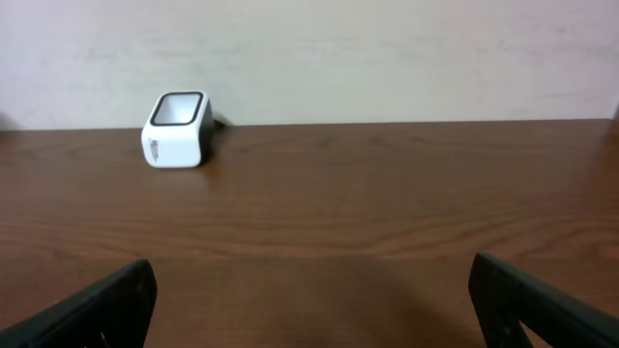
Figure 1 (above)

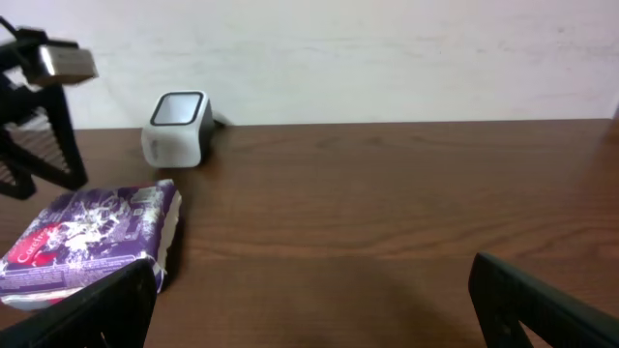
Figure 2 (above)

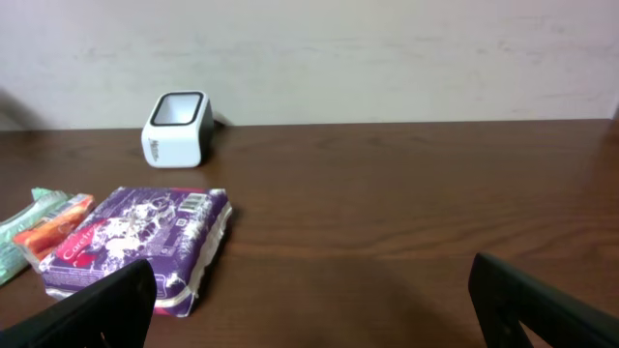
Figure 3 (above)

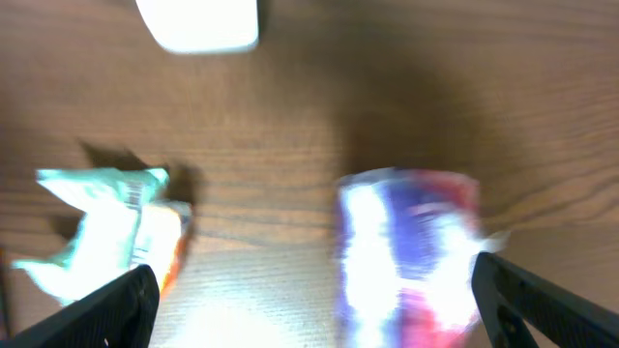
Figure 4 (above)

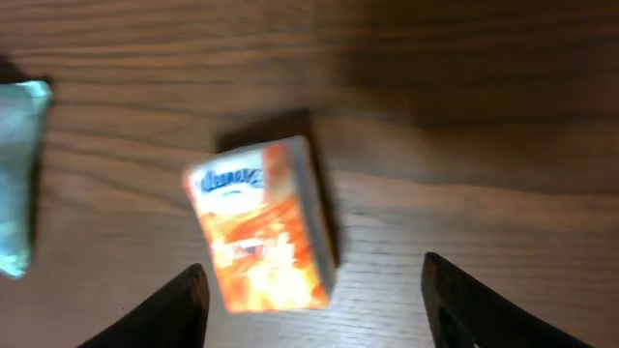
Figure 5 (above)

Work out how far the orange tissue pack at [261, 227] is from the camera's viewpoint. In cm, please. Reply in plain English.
Looking through the camera, the orange tissue pack at [261, 227] is about 12.9 cm away.
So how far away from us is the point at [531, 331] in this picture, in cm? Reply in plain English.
The depth at the point at [531, 331] is 6.1 cm.
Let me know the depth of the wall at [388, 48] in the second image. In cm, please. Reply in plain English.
The distance between the lens and the wall at [388, 48] in the second image is 52.6 cm.
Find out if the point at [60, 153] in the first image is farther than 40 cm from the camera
yes
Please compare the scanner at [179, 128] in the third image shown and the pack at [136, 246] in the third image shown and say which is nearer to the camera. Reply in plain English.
Between the scanner at [179, 128] in the third image shown and the pack at [136, 246] in the third image shown, the one that comes first in depth is the pack.
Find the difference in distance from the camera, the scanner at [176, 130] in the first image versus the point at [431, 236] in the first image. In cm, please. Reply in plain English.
The difference in camera distance, the scanner at [176, 130] in the first image minus the point at [431, 236] in the first image, is 11.9 cm.
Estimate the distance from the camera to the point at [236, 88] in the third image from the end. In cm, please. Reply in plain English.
Measured from the camera, the point at [236, 88] in the third image from the end is 57.3 cm away.
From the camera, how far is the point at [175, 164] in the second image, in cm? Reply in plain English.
The depth at the point at [175, 164] in the second image is 47.6 cm.
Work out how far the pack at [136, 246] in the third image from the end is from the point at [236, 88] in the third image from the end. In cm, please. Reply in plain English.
The 3D distance between the pack at [136, 246] in the third image from the end and the point at [236, 88] in the third image from the end comes to 38.1 cm.
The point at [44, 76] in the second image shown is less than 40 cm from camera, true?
yes
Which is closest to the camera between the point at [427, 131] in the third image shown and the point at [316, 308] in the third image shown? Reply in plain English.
Measured from the camera, the closer of the point at [427, 131] in the third image shown and the point at [316, 308] in the third image shown is the point at [316, 308] in the third image shown.
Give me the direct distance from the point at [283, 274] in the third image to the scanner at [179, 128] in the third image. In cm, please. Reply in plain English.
The vector from the point at [283, 274] in the third image to the scanner at [179, 128] in the third image has a length of 27.8 cm.
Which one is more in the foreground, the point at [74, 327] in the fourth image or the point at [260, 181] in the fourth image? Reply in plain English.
Of the two, the point at [74, 327] in the fourth image and the point at [260, 181] in the fourth image, the one nearest the camera is the point at [74, 327] in the fourth image.
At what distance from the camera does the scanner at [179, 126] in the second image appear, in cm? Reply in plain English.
The z-distance from the camera to the scanner at [179, 126] in the second image is 45.9 cm.
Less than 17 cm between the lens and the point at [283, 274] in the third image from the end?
no
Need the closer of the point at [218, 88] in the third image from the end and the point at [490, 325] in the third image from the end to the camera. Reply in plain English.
When the point at [218, 88] in the third image from the end and the point at [490, 325] in the third image from the end are compared by distance to the camera, the closer is the point at [490, 325] in the third image from the end.
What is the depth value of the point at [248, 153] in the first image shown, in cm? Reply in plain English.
The photo places the point at [248, 153] in the first image shown at a depth of 51.8 cm.
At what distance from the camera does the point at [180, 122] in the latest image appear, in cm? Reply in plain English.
From where the picture was taken, the point at [180, 122] in the latest image is about 16.0 cm away.
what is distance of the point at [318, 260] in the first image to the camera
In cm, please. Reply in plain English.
The range from the camera to the point at [318, 260] in the first image is 31.4 cm.
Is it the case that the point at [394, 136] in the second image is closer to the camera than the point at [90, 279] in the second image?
no
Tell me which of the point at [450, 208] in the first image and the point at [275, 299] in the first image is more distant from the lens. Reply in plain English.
Given the point at [450, 208] in the first image and the point at [275, 299] in the first image, the farther one from the lens is the point at [450, 208] in the first image.
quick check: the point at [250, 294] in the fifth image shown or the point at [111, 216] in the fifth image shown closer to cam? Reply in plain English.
Measured from the camera, the closer of the point at [250, 294] in the fifth image shown and the point at [111, 216] in the fifth image shown is the point at [250, 294] in the fifth image shown.
